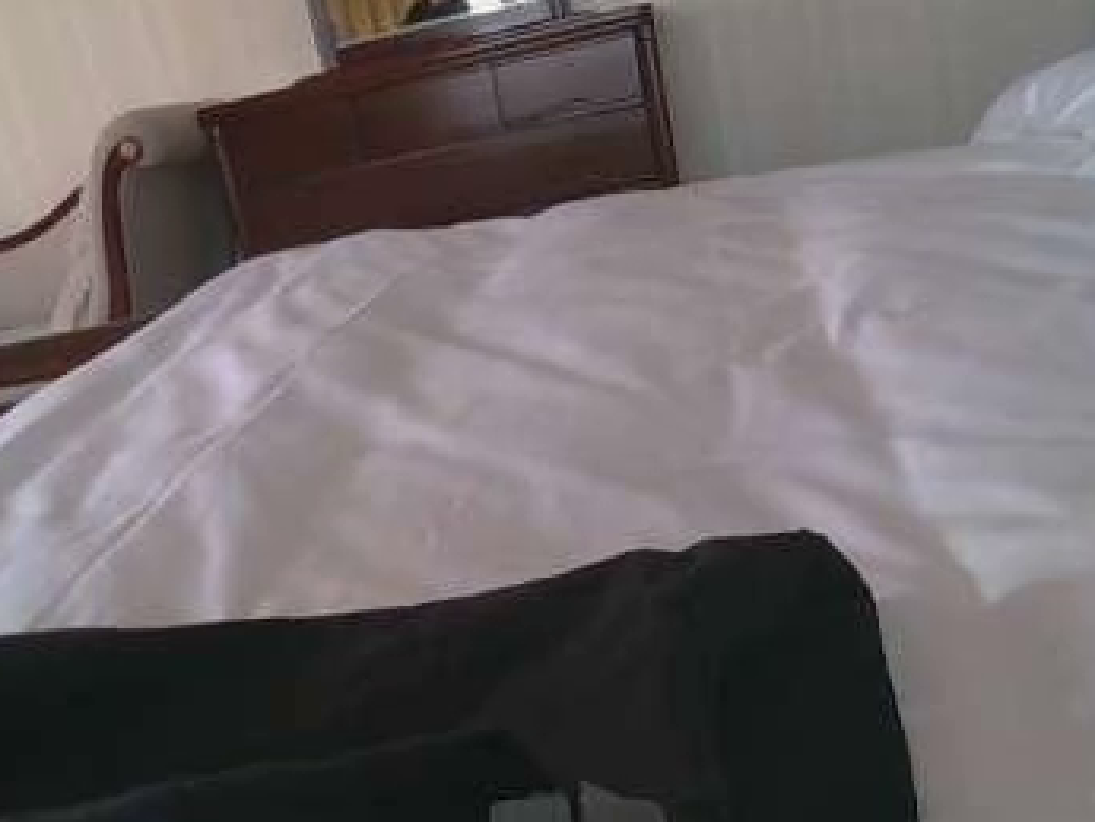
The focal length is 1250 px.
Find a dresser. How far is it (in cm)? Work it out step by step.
Location: (512, 122)
Edge pixels: (225, 168), (660, 95)
Span in pixels = sqrt((660 - 225)^2 + (168 - 95)^2) = 441 px
True span: about 112.4 cm
Distance from the camera = focal length * true span / span in pixels = 1250 * 112.4 / 441 = 318.6 cm
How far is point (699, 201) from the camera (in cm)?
139.8
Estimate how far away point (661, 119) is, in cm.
302.0
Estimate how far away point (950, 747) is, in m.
0.346
